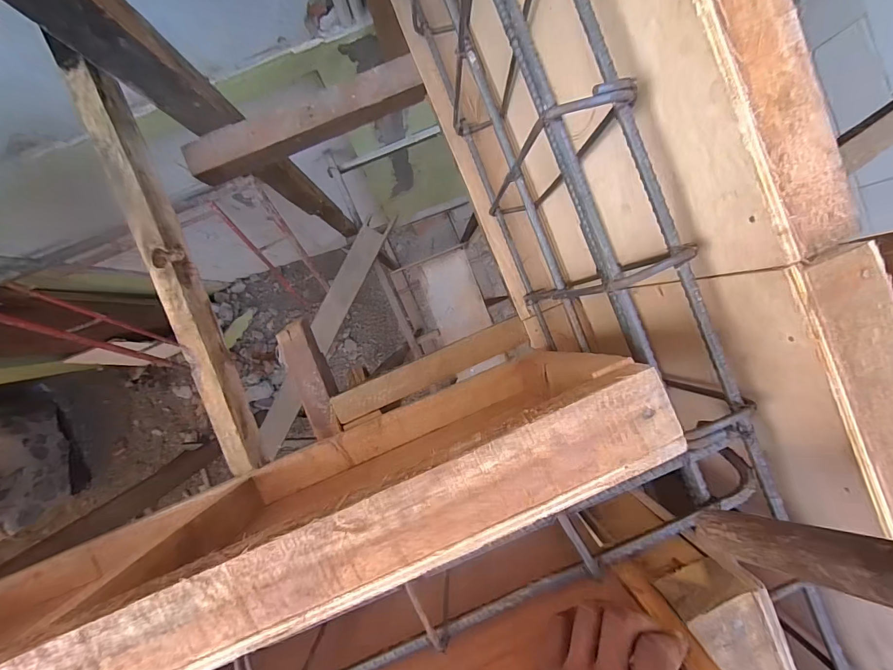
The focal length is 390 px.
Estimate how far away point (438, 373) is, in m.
0.677
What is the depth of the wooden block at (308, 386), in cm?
70.0
